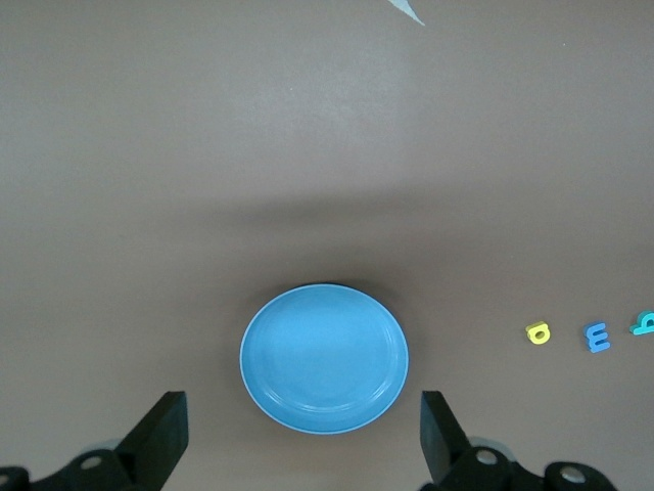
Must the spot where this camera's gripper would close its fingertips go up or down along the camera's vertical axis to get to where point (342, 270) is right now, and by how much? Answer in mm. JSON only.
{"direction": "up", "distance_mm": 38}

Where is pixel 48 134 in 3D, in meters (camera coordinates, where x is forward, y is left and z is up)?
(0.424, 0.304, 0.125)

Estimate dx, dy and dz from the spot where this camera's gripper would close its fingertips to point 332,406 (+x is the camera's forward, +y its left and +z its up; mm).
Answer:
(331, -13, -134)

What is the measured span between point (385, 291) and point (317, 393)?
15.6 centimetres

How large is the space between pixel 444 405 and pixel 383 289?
334mm

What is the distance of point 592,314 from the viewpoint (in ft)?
1.564

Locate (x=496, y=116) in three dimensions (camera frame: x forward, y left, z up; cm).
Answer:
(42.0, -17.7, 14.3)

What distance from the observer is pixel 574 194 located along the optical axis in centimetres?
44.1

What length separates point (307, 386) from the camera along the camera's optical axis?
0.491 metres

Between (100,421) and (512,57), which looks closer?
(512,57)

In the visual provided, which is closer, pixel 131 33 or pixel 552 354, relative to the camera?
pixel 131 33

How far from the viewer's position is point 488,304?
0.473 meters

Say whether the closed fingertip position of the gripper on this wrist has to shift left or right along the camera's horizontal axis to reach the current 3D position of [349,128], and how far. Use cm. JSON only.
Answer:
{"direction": "right", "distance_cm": 3.2}

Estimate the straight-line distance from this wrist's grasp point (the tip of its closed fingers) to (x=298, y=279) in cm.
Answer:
30.4

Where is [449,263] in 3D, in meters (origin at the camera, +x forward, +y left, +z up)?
(0.461, -0.138, -0.016)

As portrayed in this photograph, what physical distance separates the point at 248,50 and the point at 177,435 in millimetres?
379

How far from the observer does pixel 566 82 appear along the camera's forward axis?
0.411 meters

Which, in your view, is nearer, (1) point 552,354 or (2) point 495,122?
(2) point 495,122

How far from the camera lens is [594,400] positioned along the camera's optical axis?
0.507 meters

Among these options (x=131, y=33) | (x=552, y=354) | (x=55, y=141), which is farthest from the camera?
(x=552, y=354)

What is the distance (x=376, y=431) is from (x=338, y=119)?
39.3 cm

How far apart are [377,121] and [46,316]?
0.454 m

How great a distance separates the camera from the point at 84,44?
15.84 inches

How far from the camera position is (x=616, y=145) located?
0.427 m

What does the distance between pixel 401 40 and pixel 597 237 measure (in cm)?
31.3

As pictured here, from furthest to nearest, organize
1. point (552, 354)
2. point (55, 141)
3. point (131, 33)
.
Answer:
point (552, 354) > point (55, 141) > point (131, 33)

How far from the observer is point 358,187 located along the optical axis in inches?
17.29
